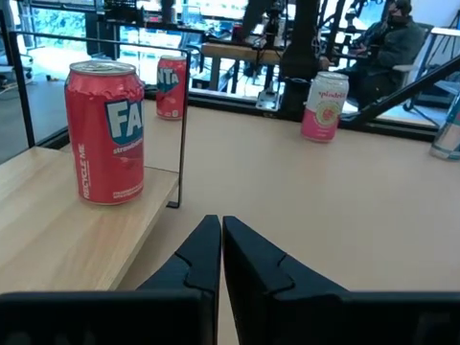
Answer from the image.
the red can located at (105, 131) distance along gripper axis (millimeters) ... 157
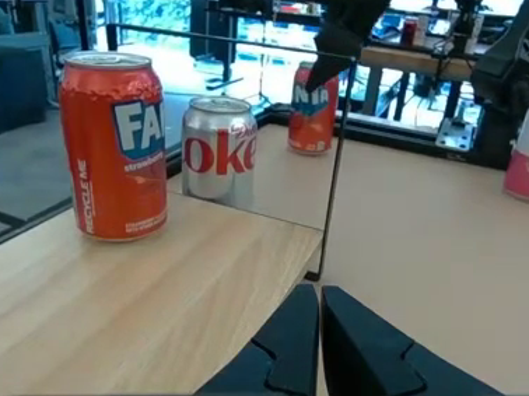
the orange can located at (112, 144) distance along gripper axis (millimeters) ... 193
